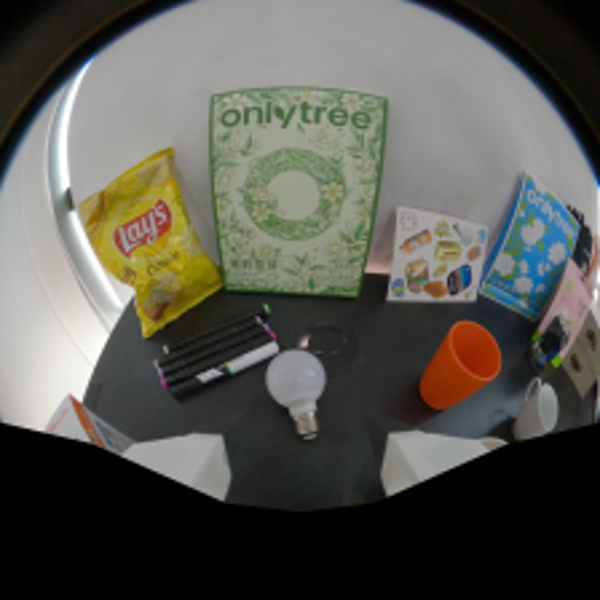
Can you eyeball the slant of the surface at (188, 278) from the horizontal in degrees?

88

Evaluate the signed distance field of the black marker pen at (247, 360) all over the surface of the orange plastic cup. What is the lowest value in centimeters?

17

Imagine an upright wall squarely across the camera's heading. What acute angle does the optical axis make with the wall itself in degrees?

46

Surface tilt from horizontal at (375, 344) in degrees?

0

